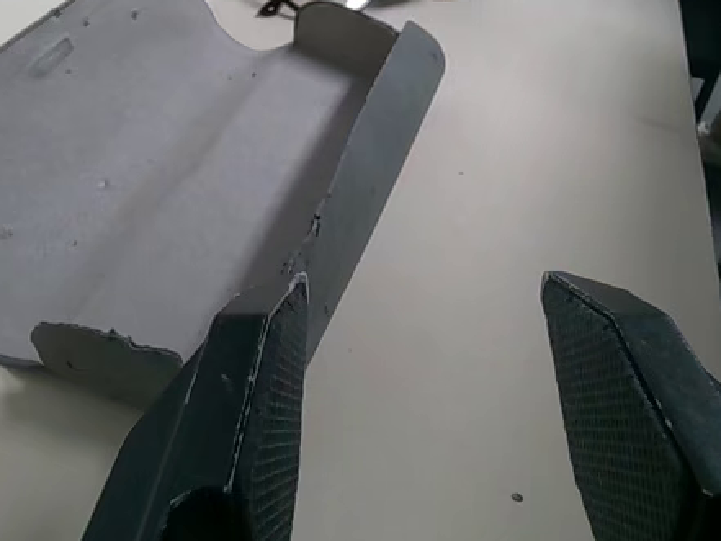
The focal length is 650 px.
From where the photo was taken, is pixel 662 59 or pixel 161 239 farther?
pixel 662 59

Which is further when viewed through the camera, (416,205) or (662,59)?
(662,59)

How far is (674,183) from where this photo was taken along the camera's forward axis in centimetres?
23.6

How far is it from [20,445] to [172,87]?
0.449 ft

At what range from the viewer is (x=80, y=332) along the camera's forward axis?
135 millimetres

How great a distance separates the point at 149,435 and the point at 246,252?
12.8 cm

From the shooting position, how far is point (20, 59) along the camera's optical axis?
0.173m

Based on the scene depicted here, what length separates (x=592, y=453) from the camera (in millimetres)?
84

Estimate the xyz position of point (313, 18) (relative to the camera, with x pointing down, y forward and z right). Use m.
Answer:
(-0.092, 0.231, -0.017)

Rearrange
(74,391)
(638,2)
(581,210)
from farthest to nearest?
(638,2) > (581,210) > (74,391)

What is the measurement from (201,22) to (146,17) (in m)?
0.032

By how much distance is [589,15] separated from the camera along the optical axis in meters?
0.302

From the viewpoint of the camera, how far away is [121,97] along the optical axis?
0.703 ft

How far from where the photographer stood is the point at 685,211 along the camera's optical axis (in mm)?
227

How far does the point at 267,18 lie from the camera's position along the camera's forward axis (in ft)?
0.884

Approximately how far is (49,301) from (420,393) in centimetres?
10.2

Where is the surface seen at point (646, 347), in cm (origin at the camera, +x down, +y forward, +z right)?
(0.9, 7.2, 3.2)
